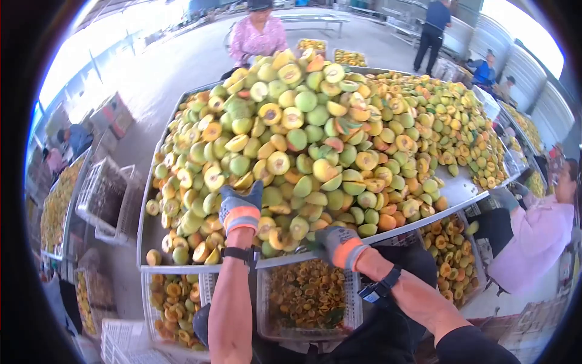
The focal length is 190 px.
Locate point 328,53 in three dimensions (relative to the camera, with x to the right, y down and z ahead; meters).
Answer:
(0.219, -1.455, 1.619)

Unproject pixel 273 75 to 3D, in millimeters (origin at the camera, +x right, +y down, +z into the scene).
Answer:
(-103, -330, 466)

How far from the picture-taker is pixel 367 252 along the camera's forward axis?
1.213 ft

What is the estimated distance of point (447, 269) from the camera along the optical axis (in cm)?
58.1

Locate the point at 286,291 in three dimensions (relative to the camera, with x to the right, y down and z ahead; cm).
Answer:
(-9.4, 43.3, 69.3)

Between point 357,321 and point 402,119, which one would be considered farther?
point 402,119

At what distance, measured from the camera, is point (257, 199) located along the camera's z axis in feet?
1.355

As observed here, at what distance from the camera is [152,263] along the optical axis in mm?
417

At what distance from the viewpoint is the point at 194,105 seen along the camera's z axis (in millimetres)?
525

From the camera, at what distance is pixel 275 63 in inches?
16.80

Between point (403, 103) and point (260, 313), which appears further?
point (403, 103)

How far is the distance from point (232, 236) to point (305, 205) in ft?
0.772

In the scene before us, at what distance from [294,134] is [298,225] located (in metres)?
0.247

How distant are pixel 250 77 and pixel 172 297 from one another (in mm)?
884

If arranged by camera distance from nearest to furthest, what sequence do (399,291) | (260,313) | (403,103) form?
(399,291), (260,313), (403,103)

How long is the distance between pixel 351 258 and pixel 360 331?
0.851 feet

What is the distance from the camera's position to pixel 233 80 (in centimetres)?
51.3

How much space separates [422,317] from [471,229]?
68.8 cm

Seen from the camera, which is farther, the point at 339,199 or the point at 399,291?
the point at 339,199

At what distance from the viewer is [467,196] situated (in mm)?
629

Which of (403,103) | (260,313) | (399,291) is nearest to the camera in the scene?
(399,291)

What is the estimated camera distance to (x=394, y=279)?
12.47 inches

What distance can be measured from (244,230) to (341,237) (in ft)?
0.710
